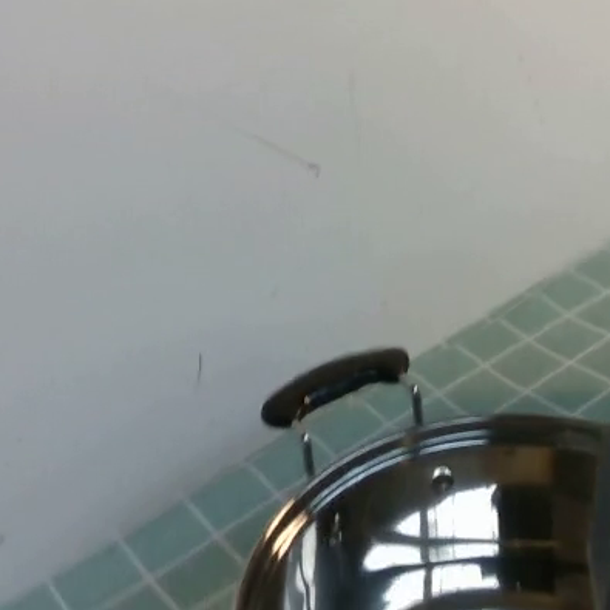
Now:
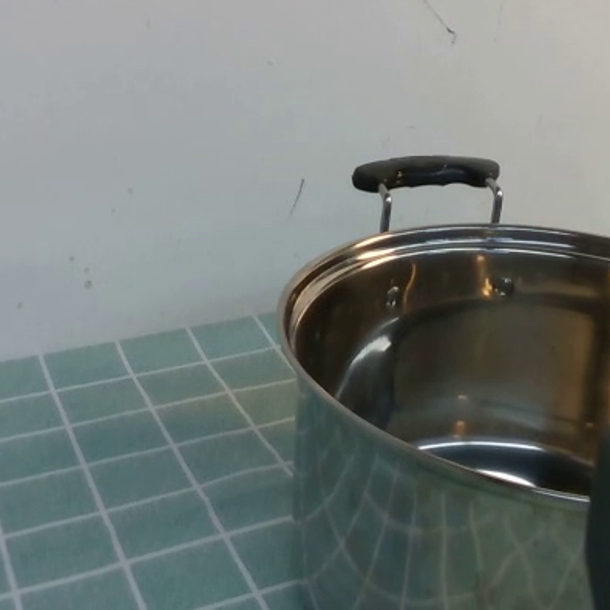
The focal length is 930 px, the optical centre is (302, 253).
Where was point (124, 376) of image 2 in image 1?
out of view
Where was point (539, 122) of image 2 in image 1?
[416, 208]
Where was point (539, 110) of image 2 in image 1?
[413, 198]
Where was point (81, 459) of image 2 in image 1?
out of view
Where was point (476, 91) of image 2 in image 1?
[349, 206]
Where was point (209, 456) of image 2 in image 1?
out of view
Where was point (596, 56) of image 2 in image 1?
[454, 129]
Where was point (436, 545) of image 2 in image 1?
out of view
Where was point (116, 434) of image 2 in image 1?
out of view
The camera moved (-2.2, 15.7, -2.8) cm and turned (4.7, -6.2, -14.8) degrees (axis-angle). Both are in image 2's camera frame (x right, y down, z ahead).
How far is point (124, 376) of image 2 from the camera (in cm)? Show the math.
Same point in image 1: out of view, so can't triangulate
Estimated depth ≈ 58.8 cm
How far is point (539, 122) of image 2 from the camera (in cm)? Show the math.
Same point in image 1: (416, 208)
Lens distortion: small
Without the rotation = (416, 208) rotated by (-4.7, 6.2, 14.8) degrees = (517, 328)
Shift in y = 328 − 122 = 206 px
Pixels from centre = 328 − 253 = 75 px
Depth = (focal length × move down − pixels from centre × move ahead) ÷ shift = (930 × 15.7 − 75 × (-2.8)) ÷ 206 = (14601 − (-210)) ÷ 206 = 14811 ÷ 206 = 71.9 cm
